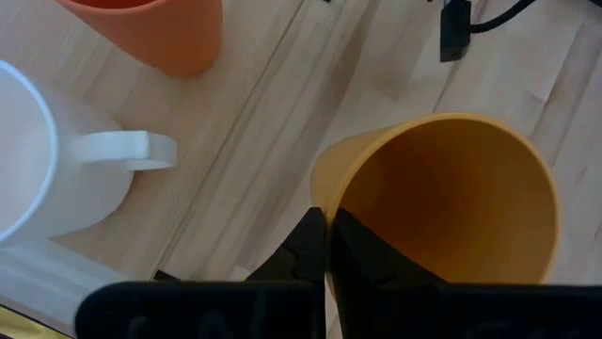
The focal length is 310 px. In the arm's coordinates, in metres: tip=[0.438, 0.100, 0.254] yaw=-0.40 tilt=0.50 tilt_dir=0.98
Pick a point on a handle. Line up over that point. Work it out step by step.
Handle: pixel (143, 149)
Where the gripper would land: (291, 219)
Offset right in the picture ≈ -0.079 m
Offset up in the picture ≈ 0.033 m
Picture right, in the arm's axes = (cos(yaw), sin(yaw)) = (cos(-0.40), sin(-0.40)) = (0.921, -0.389)
Picture up, in the arm's axes = (-sin(yaw), cos(yaw)) = (0.389, 0.921)
Move = offset right × picture right + offset up × picture up = -0.079 × (0.921, -0.389) + 0.033 × (0.389, 0.921) = (-0.060, 0.061) m
New position = tip + move = (0.438, 0.100) + (-0.060, 0.061) = (0.378, 0.161) m
Distance to move = √((-0.060)² + 0.061²) = 0.086 m
Lined up already (within 0.02 m)? 0.086 ≥ 0.02, so no
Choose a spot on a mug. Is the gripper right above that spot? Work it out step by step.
Mug: pixel (71, 159)
Where the gripper would land: (291, 219)
Offset right in the picture ≈ -0.106 m
Offset up in the picture ≈ 0.028 m
Picture right, in the arm's axes = (cos(yaw), sin(yaw)) = (cos(-0.40), sin(-0.40)) = (0.921, -0.389)
Picture up, in the arm's axes = (-sin(yaw), cos(yaw)) = (0.389, 0.921)
Move = offset right × picture right + offset up × picture up = -0.106 × (0.921, -0.389) + 0.028 × (0.389, 0.921) = (-0.087, 0.067) m
New position = tip + move = (0.438, 0.100) + (-0.087, 0.067) = (0.351, 0.167) m
Distance to move = √((-0.087)² + 0.067²) = 0.110 m
Lined up (within 0.02 m)? 0.110 ≥ 0.02, so no
